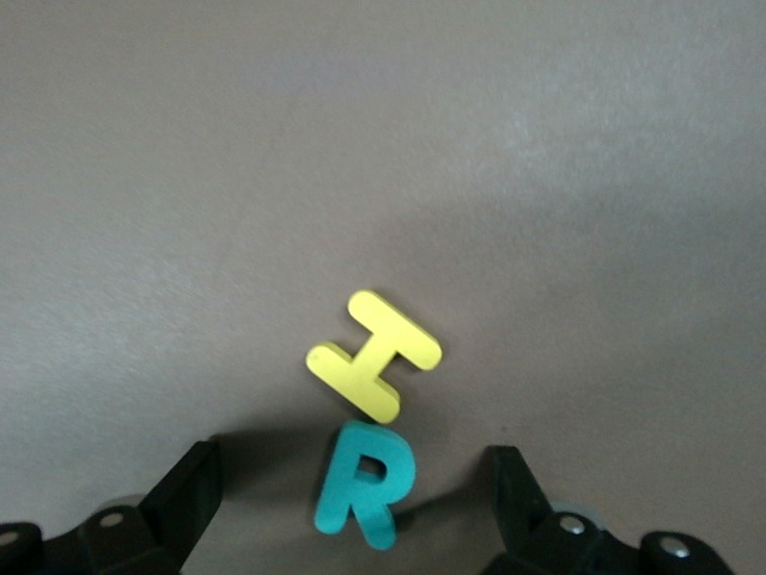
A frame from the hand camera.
1. The teal letter: nearer than 0.5 inches to the end effector's fingertips?
a. Yes
b. No
b. No
